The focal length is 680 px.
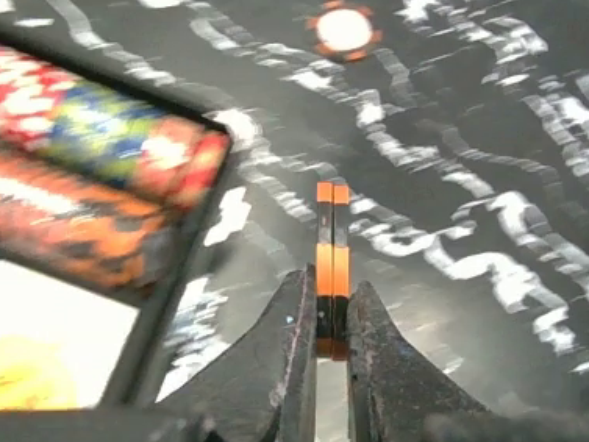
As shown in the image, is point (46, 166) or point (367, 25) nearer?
point (46, 166)

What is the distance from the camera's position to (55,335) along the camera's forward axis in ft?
0.964

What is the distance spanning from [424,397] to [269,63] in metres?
0.326

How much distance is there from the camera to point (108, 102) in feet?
1.019

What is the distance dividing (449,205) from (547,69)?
124 millimetres

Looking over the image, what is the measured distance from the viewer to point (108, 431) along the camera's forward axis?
34 millimetres

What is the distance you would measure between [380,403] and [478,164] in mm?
334

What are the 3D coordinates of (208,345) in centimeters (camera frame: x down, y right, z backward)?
(5.9, -4.0, -32.3)

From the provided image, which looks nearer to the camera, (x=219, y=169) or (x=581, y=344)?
(x=219, y=169)

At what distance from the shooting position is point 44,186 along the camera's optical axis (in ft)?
0.970

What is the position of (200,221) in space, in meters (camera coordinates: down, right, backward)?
(0.000, -0.041, -0.308)

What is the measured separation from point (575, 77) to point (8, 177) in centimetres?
34.0

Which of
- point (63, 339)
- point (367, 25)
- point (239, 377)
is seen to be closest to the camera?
point (239, 377)

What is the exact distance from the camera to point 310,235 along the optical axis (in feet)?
1.182

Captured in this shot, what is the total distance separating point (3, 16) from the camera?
14.36 inches

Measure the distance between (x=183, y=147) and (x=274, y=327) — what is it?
0.208 m

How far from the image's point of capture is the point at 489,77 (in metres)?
0.414

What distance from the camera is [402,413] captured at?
0.247ft

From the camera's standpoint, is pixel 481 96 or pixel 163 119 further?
pixel 481 96

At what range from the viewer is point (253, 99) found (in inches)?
14.88

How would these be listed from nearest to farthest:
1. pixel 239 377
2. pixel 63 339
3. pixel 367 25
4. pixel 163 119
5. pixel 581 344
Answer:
pixel 239 377 < pixel 63 339 < pixel 163 119 < pixel 581 344 < pixel 367 25

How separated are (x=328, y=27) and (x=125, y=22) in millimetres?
115

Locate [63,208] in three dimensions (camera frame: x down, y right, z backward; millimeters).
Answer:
(-5, -97, -293)
